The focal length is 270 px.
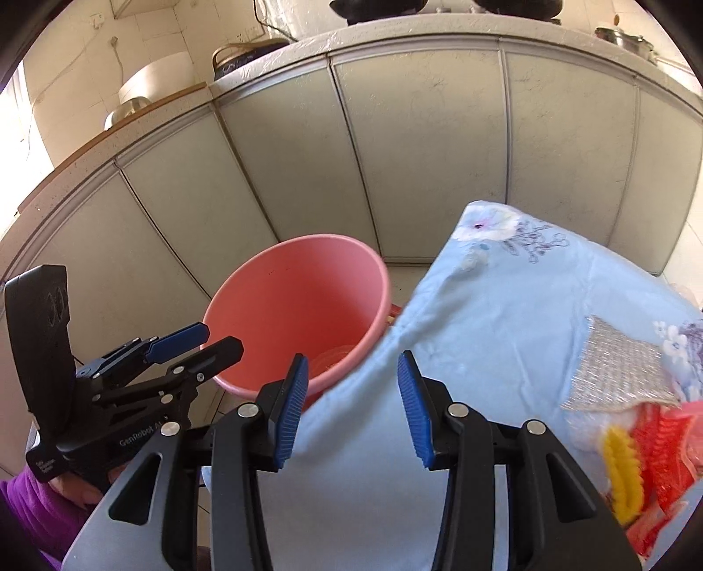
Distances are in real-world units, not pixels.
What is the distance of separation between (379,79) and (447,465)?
2.216 ft

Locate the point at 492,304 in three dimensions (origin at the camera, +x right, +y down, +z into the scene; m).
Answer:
(0.130, 0.013, 0.227)

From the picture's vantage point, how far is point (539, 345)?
187 mm

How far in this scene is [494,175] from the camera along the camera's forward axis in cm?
57.8

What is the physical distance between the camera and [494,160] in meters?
0.55

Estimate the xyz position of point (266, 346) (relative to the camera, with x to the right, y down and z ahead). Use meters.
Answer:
(-0.128, 0.085, 0.384)

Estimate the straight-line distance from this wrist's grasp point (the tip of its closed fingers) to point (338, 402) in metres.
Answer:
0.08

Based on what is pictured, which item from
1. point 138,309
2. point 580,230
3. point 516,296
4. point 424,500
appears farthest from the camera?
point 580,230

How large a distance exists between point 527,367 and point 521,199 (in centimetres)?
60.4

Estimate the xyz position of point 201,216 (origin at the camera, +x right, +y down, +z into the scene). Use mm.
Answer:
(-411, -200, 637)

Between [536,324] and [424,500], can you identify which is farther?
[536,324]

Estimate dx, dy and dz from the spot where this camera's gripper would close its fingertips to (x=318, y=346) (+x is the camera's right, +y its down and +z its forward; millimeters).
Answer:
(-59, 63, 335)

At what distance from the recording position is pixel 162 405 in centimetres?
9.4

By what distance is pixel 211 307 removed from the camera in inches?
11.94

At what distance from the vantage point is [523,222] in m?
0.26

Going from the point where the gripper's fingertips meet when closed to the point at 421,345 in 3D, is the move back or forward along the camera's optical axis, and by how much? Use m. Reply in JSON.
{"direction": "forward", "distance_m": 0.088}

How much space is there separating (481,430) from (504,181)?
27.69 inches

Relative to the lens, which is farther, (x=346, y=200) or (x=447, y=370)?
(x=346, y=200)

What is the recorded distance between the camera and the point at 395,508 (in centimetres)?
13.7

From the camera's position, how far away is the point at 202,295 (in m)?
0.66

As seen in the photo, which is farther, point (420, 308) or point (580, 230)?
point (580, 230)

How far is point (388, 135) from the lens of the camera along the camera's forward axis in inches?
23.11

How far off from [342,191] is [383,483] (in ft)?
2.41

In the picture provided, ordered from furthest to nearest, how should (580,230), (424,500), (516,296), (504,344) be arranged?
(580,230), (516,296), (504,344), (424,500)

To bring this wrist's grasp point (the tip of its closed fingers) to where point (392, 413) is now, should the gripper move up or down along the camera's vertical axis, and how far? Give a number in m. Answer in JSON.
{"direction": "down", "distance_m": 0.057}

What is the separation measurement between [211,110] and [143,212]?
1.236 ft

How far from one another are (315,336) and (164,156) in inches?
22.54
